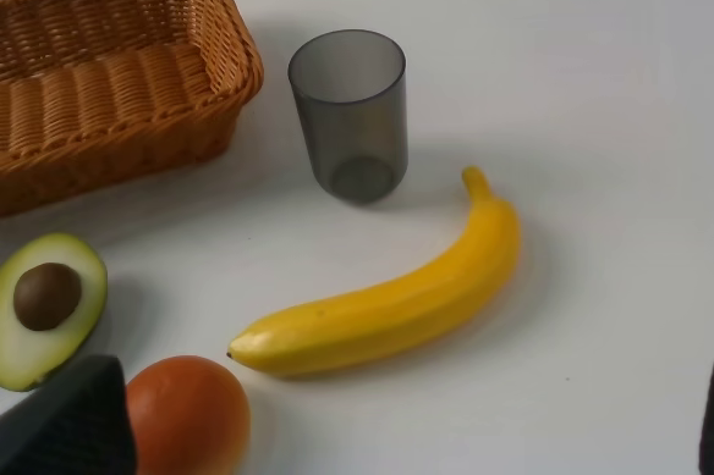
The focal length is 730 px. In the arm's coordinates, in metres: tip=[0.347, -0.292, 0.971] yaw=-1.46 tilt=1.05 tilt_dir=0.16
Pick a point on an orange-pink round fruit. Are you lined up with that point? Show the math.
Orange-pink round fruit: at (185, 416)
Spot straight below the gripper: below the image
Gap right in the image ≈ -0.118 m
Gap up in the image ≈ 0.078 m
Image right, in the arm's axes = (cos(yaw), sin(yaw)) = (cos(-1.46), sin(-1.46)) = (0.111, -0.994)
Image up, in the arm's axes = (-sin(yaw), cos(yaw)) = (0.994, 0.111)
Move = gap right × image right + gap up × image up = -0.118 × (0.111, -0.994) + 0.078 × (0.994, 0.111) = (0.064, 0.126) m
Target = tip + move = (0.347, -0.292) + (0.064, 0.126) = (0.411, -0.166) m
Length of the move = √(0.064² + 0.126²) = 0.141 m
Lined up (within 0.02 m)? 0.141 ≥ 0.02, so no
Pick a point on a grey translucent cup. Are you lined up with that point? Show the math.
Grey translucent cup: at (350, 114)
Spot straight below the gripper: below the image
Gap right in the image ≈ -0.041 m
Gap up in the image ≈ 0.237 m
Image right, in the arm's axes = (cos(yaw), sin(yaw)) = (cos(-1.46), sin(-1.46)) = (0.111, -0.994)
Image up, in the arm's axes = (-sin(yaw), cos(yaw)) = (0.994, 0.111)
Move = gap right × image right + gap up × image up = -0.041 × (0.111, -0.994) + 0.237 × (0.994, 0.111) = (0.231, 0.067) m
Target = tip + move = (0.347, -0.292) + (0.231, 0.067) = (0.578, -0.225) m
Length of the move = √(0.231² + 0.067²) = 0.241 m
Lined up (within 0.02 m)? 0.241 ≥ 0.02, so no
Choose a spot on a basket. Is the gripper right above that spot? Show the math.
Basket: at (124, 152)
Spot straight below the gripper: below the image
Gap right in the image ≈ -0.191 m
Gap up in the image ≈ 0.257 m
Image right, in the arm's axes = (cos(yaw), sin(yaw)) = (cos(-1.46), sin(-1.46)) = (0.111, -0.994)
Image up, in the arm's axes = (-sin(yaw), cos(yaw)) = (0.994, 0.111)
Move = gap right × image right + gap up × image up = -0.191 × (0.111, -0.994) + 0.257 × (0.994, 0.111) = (0.234, 0.218) m
Target = tip + move = (0.347, -0.292) + (0.234, 0.218) = (0.581, -0.074) m
Length of the move = √(0.234² + 0.218²) = 0.320 m
Lined up (within 0.02 m)? 0.320 ≥ 0.02, so no
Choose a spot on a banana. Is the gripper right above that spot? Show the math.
Banana: at (391, 303)
Spot straight below the gripper: below the image
Gap right in the image ≈ -0.023 m
Gap up in the image ≈ 0.143 m
Image right, in the arm's axes = (cos(yaw), sin(yaw)) = (cos(-1.46), sin(-1.46)) = (0.111, -0.994)
Image up, in the arm's axes = (-sin(yaw), cos(yaw)) = (0.994, 0.111)
Move = gap right × image right + gap up × image up = -0.023 × (0.111, -0.994) + 0.143 × (0.994, 0.111) = (0.140, 0.039) m
Target = tip + move = (0.347, -0.292) + (0.140, 0.039) = (0.487, -0.253) m
Length of the move = √(0.140² + 0.039²) = 0.145 m
Lined up (within 0.02 m)? 0.145 ≥ 0.02, so no
